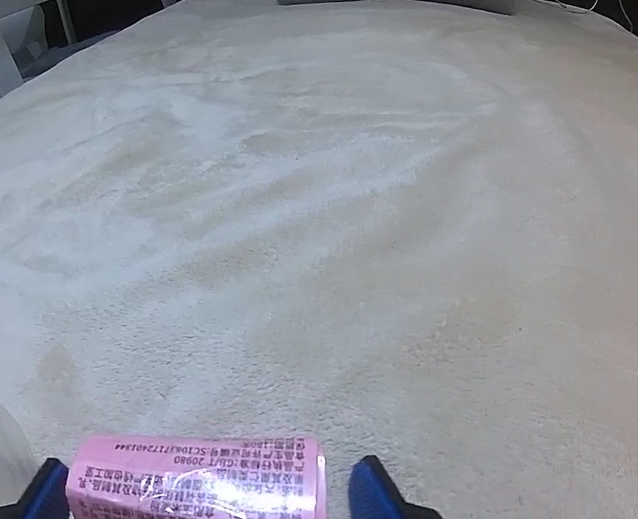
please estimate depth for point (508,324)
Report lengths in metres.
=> 0.157
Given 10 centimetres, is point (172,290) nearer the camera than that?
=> Nope
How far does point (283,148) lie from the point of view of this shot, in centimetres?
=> 27.6
